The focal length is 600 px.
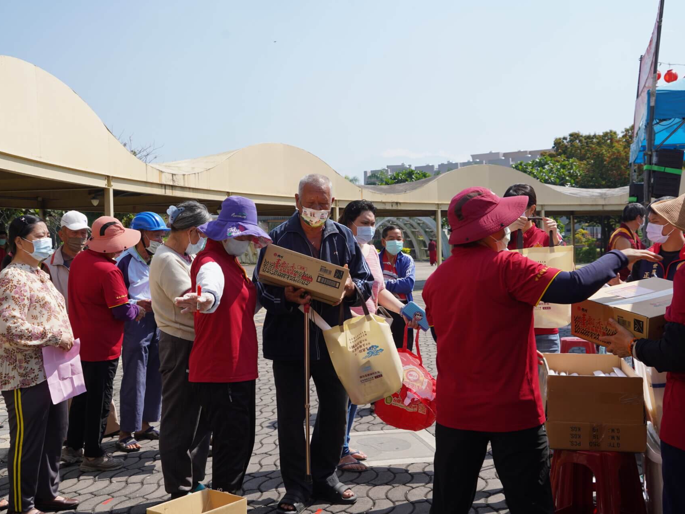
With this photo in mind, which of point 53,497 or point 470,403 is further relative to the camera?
point 53,497

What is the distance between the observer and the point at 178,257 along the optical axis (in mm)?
4113

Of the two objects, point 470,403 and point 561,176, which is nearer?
point 470,403

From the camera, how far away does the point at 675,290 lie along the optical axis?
2326 mm

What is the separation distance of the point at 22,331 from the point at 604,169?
44800 millimetres

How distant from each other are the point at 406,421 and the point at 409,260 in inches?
97.1

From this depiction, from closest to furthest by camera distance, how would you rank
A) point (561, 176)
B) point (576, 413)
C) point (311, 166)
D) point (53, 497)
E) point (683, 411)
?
point (683, 411) < point (576, 413) < point (53, 497) < point (311, 166) < point (561, 176)

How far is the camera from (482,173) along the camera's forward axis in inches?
951

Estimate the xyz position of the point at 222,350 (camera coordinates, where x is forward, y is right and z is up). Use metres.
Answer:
(3.50, -0.71, -0.55)

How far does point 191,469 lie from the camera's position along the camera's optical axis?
388 centimetres

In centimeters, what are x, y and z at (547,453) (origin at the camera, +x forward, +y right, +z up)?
(268, 92, -88)

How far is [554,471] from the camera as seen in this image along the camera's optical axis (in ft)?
10.6

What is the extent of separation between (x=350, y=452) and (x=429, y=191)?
19249 mm

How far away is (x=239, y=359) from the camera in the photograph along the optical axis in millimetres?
3535

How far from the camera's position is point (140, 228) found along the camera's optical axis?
539 cm

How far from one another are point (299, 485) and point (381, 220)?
110 feet

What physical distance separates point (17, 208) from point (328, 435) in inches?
606

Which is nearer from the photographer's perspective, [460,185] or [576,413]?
[576,413]

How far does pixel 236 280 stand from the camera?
3613 millimetres

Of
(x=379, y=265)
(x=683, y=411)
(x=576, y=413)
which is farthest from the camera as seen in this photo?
(x=379, y=265)

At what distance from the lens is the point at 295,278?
356cm

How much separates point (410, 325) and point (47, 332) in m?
2.54

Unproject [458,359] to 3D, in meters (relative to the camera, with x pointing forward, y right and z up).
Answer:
(2.71, 0.53, -0.46)
